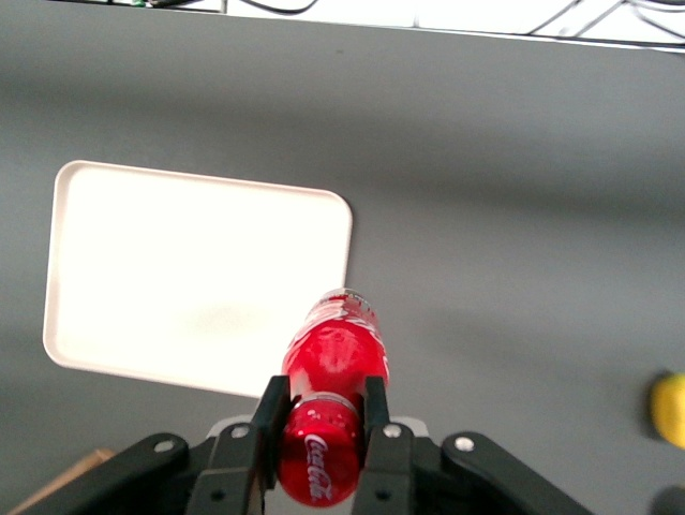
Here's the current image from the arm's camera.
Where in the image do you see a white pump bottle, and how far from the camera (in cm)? not visible
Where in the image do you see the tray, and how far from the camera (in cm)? 128,214, 52.7 cm
